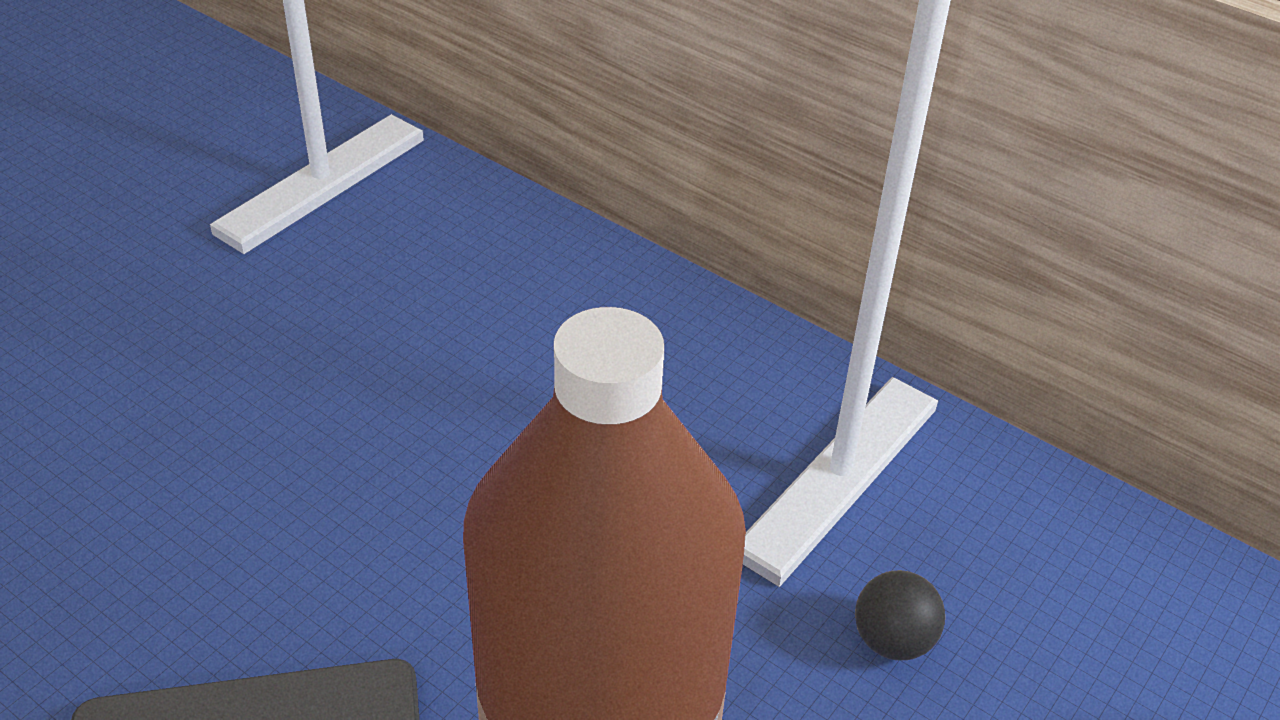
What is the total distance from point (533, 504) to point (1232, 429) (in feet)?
1.83

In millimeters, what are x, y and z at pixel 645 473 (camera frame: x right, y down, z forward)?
(2, 32, 392)

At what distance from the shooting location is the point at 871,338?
0.68 meters

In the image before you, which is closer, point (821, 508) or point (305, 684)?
point (305, 684)

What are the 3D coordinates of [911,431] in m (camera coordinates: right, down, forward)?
(0.151, 0.040, 0.776)

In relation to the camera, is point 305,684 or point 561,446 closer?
point 561,446

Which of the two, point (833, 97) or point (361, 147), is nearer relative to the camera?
point (833, 97)

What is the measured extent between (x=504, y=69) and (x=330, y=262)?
242 mm

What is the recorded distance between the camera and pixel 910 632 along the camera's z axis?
651 millimetres

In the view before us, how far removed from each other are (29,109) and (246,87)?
14.9 cm

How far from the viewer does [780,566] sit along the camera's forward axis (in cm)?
70.2

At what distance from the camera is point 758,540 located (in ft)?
2.34

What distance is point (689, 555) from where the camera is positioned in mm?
406

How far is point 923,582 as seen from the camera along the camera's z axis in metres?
0.66

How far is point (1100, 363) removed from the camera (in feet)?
2.78

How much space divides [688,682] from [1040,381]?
516mm

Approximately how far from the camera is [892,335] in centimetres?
94.2

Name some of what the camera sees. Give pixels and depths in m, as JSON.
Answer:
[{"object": "ball", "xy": [900, 615], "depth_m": 0.651}]
